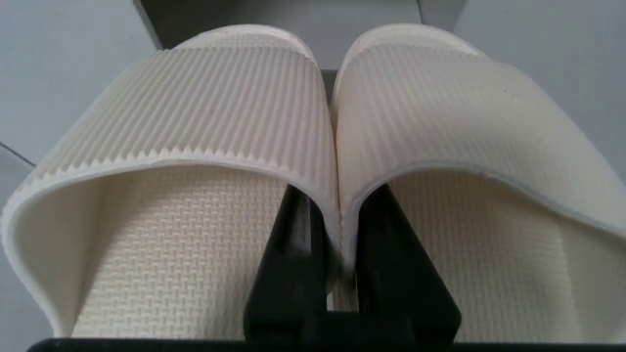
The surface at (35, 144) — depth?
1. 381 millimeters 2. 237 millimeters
1
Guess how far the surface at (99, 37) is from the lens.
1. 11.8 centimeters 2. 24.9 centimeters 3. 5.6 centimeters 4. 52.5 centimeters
2
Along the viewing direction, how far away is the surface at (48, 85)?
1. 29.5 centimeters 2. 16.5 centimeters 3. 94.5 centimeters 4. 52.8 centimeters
1
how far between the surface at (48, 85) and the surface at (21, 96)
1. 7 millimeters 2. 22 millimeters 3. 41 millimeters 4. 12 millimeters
3
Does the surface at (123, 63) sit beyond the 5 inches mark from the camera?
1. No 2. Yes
2
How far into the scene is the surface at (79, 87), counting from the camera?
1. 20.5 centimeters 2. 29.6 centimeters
2
